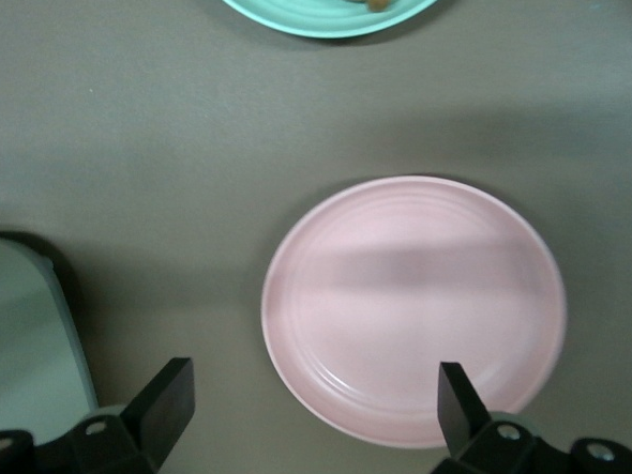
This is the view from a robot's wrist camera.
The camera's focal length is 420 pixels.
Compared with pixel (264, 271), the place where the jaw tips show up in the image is lower.
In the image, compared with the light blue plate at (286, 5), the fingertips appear lower.
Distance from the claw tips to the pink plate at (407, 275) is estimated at 141 mm.
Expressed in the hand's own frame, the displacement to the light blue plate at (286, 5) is 23 mm to the left, 186 mm up and 97 mm forward.
